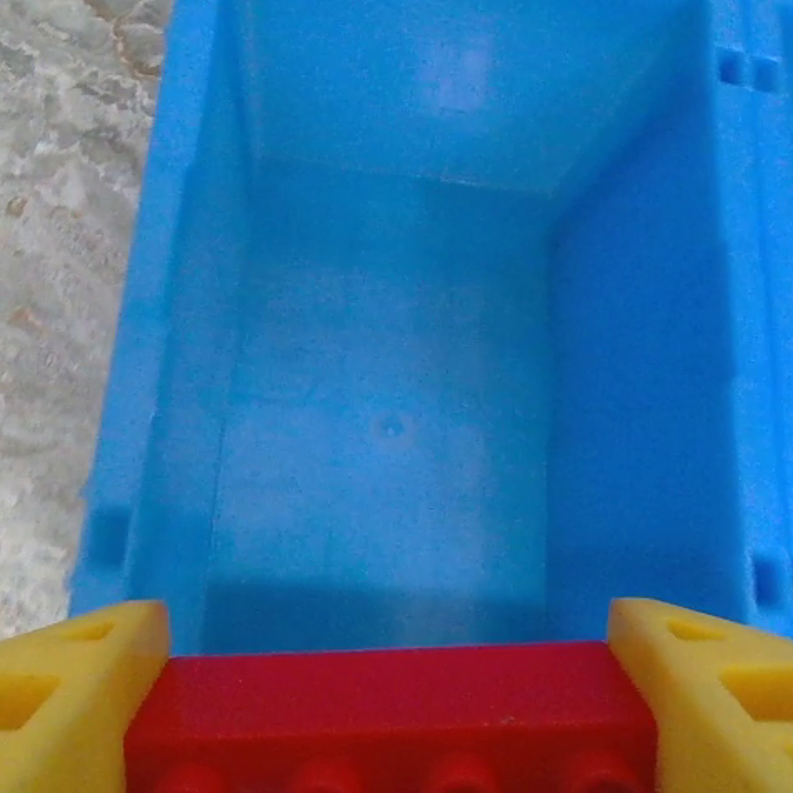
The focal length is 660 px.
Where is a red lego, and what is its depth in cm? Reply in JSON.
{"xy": [518, 718], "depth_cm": 7.1}
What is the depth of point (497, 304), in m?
0.27
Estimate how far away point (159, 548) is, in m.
0.15
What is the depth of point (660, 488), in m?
0.18
